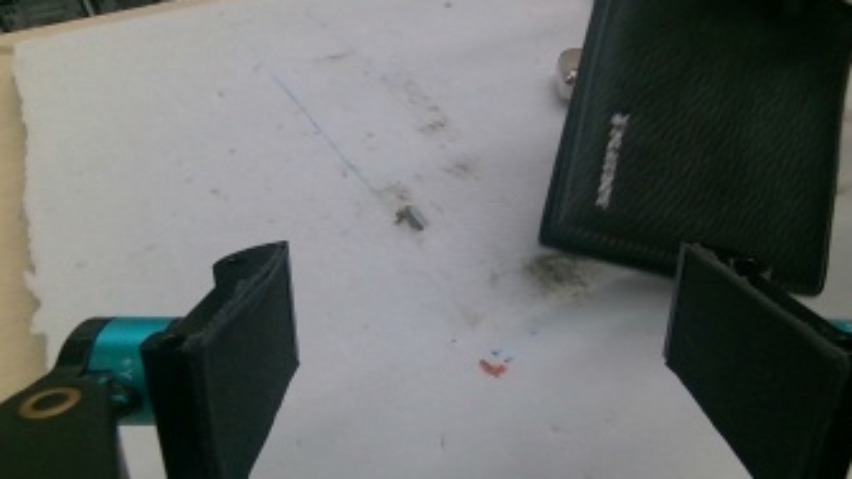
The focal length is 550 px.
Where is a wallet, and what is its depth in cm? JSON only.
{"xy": [701, 138], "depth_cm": 19.7}
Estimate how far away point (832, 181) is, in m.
0.20
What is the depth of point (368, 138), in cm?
28.0
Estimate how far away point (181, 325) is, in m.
0.07
